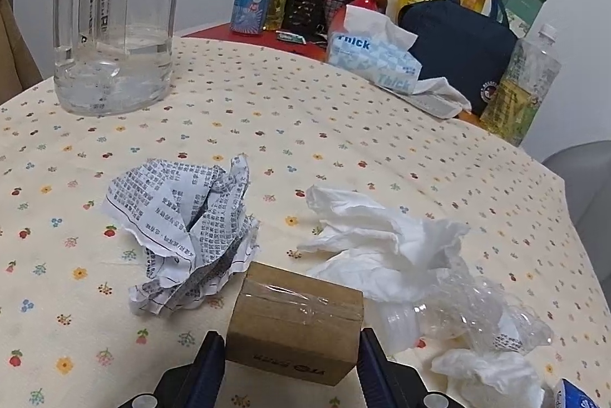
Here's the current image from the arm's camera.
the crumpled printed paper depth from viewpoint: 12.8 cm
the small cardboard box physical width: 4.5 cm
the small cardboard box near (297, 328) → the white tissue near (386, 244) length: 6.8 cm
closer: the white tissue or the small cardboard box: the small cardboard box
